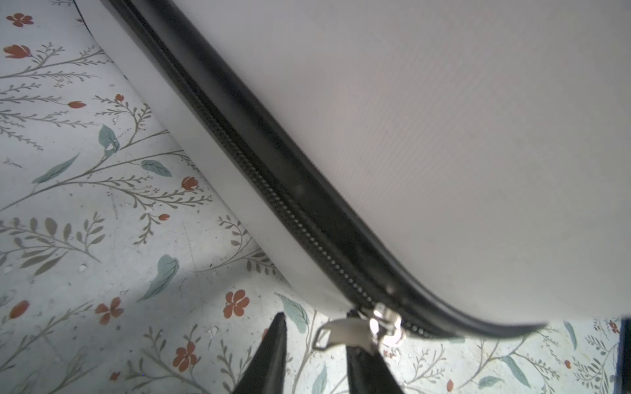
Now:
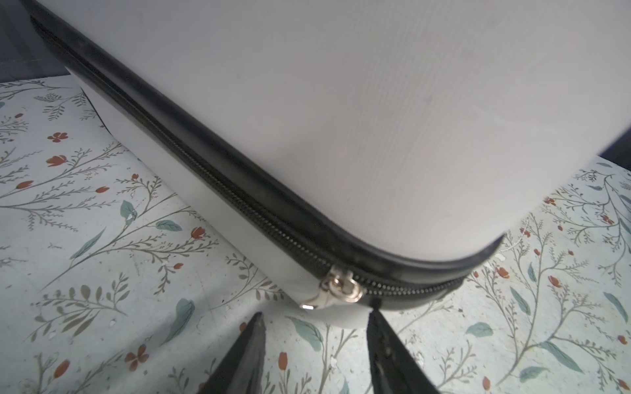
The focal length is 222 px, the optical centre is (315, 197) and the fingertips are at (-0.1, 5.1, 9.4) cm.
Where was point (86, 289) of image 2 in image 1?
[52, 223]
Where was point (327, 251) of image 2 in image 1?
[372, 283]
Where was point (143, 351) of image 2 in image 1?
[117, 304]
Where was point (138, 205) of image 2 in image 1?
[122, 135]
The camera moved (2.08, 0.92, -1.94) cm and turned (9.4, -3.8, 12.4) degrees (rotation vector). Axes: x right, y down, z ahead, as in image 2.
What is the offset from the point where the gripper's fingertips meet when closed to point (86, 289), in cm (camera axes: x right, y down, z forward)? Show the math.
In image 1: (52, 223)
Lens distortion: small, but non-square pixels can throw off triangulation
Depth ≈ 15.8 cm
Right of the camera ≈ -16.4 cm
Down from the camera ≈ 6.2 cm
From the fingertips = (right, down, depth) - fingertips = (-16.4, 6.2, 15.8) - (-0.1, 5.1, 9.4) = (-16.3, 1.1, 6.4) cm
Between the fingers? no
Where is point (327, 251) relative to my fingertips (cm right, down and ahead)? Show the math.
In image 1: (372, 283)
Lens distortion: small
With the camera's turn undone = (372, 283) rotated by (-9.4, 3.8, -12.4) degrees = (416, 313)
Parallax in x = 416 - 327 = 89 px
Pixels from centre = 416 - 315 = 101 px
Depth = (focal length · move right - pixels from centre · move ahead) / parallax = (222 · 2.08 - 101 · (-1.94)) / 89 = (461.76 - (-195.94)) / 89 = 657.7 / 89 = 7.4 cm
Right of the camera = (x - centre x) · depth / focal length = (327 - 315) · 7.4 / 222 = 0.4 cm
Down from the camera = (y - centre y) · depth / focal length = (251 - 197) · 7.4 / 222 = 1.8 cm
From the fingertips = (right, down, depth) - fingertips = (0.4, 1.8, 7.4) - (-0.1, 5.1, 9.4) = (0.5, -3.3, -2.0) cm
Between the fingers? no
